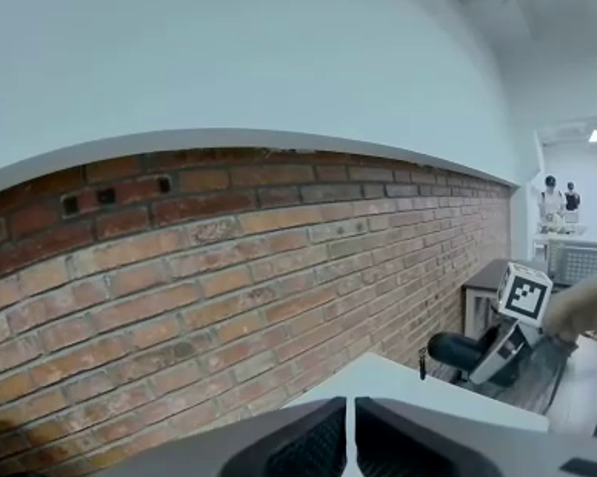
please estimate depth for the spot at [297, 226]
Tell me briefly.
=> 64.7 centimetres.
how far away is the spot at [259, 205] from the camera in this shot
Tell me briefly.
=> 59.4 centimetres.
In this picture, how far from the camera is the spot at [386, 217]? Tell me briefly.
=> Roughly 83.8 centimetres.
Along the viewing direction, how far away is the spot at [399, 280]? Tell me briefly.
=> About 86.6 centimetres from the camera.
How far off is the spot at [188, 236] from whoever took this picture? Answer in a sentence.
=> The camera is 50.7 centimetres from the spot at [188, 236].
